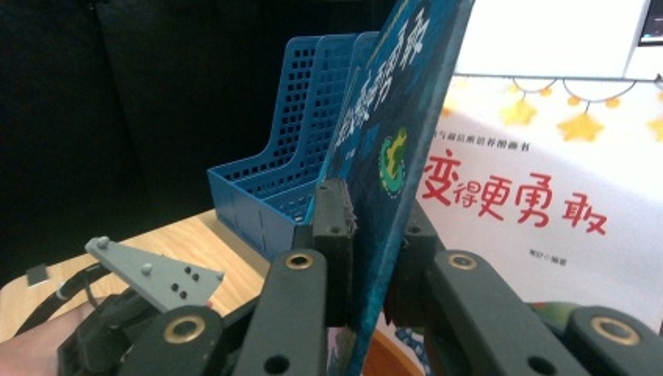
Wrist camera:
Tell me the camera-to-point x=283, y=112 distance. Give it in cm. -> 60.4 centimeters
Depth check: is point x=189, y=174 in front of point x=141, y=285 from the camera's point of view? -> nope
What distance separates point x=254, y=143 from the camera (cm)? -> 139.7 centimeters
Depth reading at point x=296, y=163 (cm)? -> 54.3 centimeters
